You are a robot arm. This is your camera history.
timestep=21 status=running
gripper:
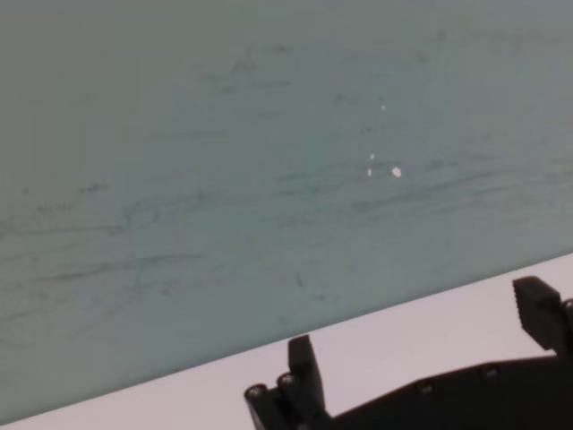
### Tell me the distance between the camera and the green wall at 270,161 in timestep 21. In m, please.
0.437m

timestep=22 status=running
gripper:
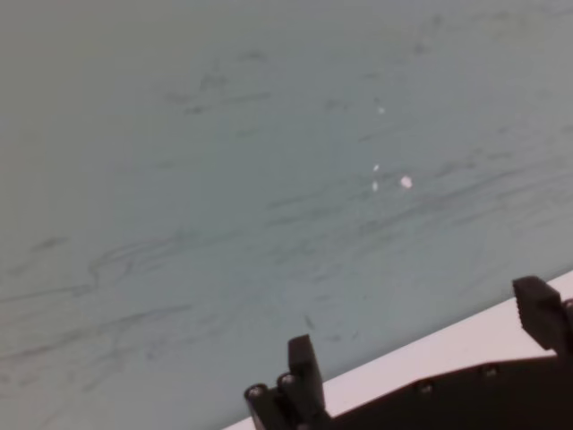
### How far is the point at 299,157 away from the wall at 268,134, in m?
0.027m

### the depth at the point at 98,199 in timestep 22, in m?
0.337m

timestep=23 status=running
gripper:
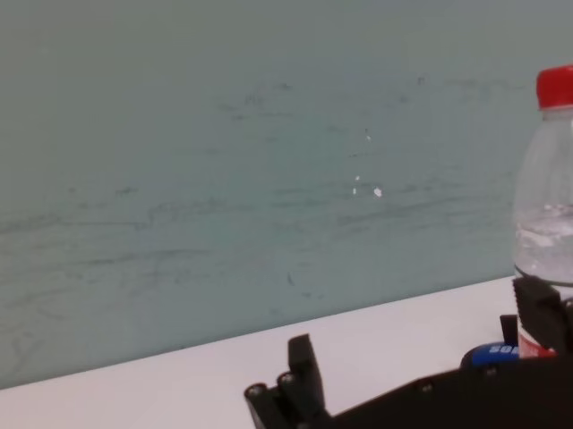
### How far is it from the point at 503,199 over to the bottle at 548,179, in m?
0.374m

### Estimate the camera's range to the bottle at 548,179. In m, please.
0.257m

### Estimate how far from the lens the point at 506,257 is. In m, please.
0.630m

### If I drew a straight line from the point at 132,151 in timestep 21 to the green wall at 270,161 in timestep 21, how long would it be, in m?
0.106m

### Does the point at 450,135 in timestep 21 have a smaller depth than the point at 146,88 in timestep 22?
No

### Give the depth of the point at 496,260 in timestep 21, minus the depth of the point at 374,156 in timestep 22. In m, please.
0.135m

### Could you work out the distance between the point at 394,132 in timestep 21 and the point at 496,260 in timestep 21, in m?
0.173m

